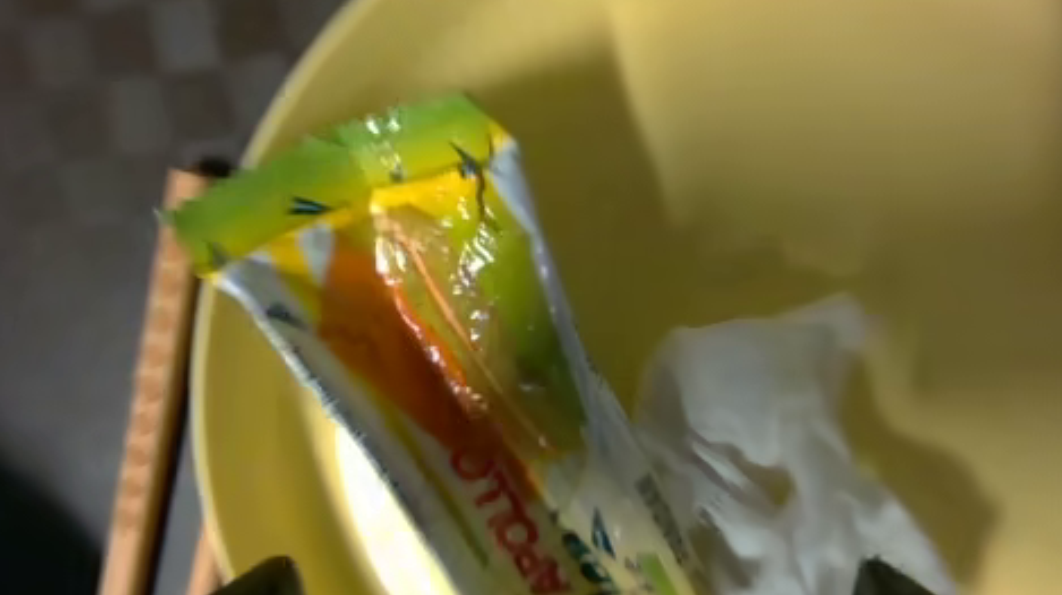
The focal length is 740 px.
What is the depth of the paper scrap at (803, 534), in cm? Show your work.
True span ≈ 3.2 cm
Endpoints: (709, 567), (899, 502)
Apparent span = √((899 − 709)² + (567 − 502)²) = 201 px
Distance = focal length × true span / apparent span = 740 × 3.2 / 201 = 11.8 cm
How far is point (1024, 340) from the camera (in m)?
0.119
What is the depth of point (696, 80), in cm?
11.3
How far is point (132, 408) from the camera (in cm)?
14.2
